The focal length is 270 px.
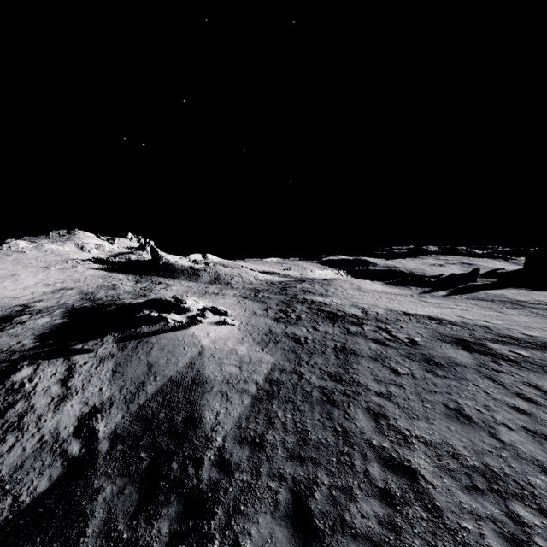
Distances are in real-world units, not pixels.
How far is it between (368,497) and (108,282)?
42.6 meters

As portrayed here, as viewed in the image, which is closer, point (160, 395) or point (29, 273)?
point (160, 395)

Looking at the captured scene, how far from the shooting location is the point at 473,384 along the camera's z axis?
10.4 m

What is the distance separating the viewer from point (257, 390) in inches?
435

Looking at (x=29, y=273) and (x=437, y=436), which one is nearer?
(x=437, y=436)

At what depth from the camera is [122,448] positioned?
8.52 meters

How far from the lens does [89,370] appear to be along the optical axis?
12.1m

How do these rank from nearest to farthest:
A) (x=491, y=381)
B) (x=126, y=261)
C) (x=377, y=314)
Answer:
(x=491, y=381) → (x=377, y=314) → (x=126, y=261)

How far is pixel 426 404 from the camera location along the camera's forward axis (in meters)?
9.35

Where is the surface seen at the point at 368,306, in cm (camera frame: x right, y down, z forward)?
(815, 281, 2339)

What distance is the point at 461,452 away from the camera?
723 centimetres

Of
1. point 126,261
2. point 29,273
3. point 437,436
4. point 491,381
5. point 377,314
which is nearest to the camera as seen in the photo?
point 437,436

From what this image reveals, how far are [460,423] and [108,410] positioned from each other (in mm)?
11927

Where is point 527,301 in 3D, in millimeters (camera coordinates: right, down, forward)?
(25407, 2776, 27328)

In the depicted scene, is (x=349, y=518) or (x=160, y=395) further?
(x=160, y=395)

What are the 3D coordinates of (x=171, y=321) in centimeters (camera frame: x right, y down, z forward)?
(-557, 263, 1492)

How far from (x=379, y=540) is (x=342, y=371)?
677cm

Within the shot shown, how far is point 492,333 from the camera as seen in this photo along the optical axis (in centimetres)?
1598

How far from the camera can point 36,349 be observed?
13328mm

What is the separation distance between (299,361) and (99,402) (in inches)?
330

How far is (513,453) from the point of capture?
23.1ft

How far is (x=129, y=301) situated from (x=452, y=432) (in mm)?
21618

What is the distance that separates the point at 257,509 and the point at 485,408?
7803 mm
